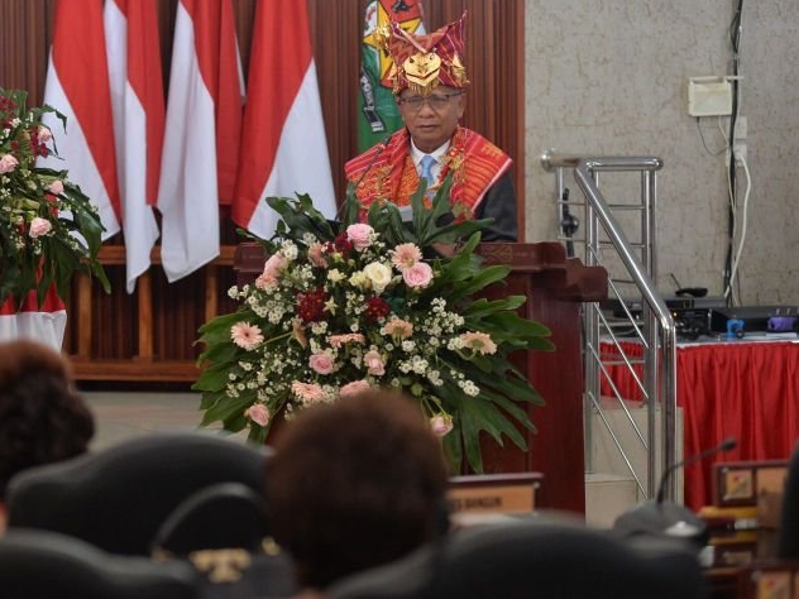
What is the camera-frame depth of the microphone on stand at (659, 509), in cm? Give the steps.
Opposite edges: (731, 439), (696, 550)
Physical size parallel to the image plane ≈ 19.5 cm
Apparent size = sqrt((731 - 696)^2 + (550 - 439)^2) = 116 px
Focal length ≈ 3210 px
Depth = focal length * physical size / apparent size = 3210 * 19.5 / 116 = 539.6 cm
